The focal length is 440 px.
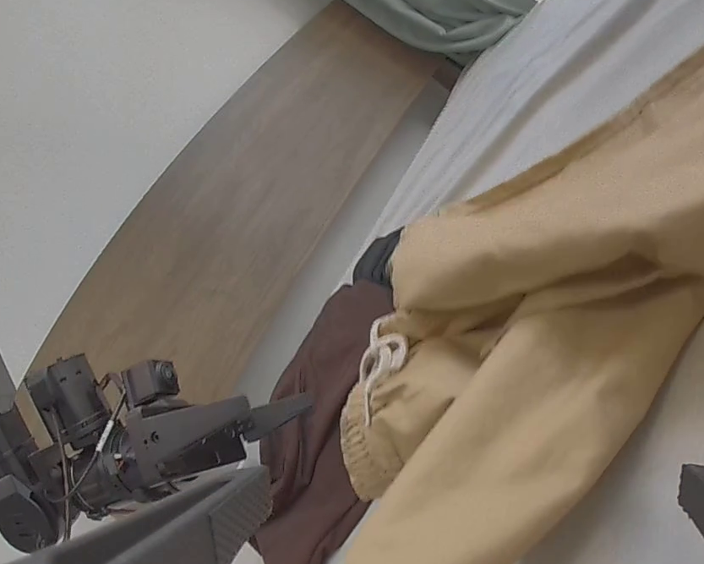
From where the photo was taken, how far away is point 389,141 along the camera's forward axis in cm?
120.1

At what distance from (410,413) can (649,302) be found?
146mm

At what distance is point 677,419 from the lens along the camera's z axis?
0.461 feet

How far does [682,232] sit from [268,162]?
103.4 cm

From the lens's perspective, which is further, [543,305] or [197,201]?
[197,201]

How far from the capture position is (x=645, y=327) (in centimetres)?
15.2

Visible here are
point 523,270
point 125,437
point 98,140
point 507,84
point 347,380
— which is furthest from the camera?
point 98,140

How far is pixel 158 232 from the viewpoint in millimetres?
972

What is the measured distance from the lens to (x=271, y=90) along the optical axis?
3.622 feet

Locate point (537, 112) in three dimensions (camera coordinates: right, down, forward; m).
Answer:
(0.217, -0.206, 0.470)

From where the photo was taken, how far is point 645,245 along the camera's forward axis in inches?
5.07

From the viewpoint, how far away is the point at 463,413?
0.180 meters

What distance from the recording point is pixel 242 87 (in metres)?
1.088

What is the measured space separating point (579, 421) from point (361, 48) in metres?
1.281

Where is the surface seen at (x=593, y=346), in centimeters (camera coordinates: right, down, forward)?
(9.9, 2.8, 16.3)

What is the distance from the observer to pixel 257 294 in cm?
99.3

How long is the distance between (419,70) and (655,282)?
1.246 metres

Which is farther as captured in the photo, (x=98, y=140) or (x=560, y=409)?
(x=98, y=140)

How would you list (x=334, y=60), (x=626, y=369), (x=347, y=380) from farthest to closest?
(x=334, y=60) > (x=347, y=380) > (x=626, y=369)

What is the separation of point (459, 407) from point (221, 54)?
1224mm

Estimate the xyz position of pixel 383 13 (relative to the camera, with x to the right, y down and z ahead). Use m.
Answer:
(0.057, -0.768, 1.140)

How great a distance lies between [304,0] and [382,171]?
2.004 feet

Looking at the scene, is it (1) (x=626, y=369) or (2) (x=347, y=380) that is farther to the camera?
(2) (x=347, y=380)
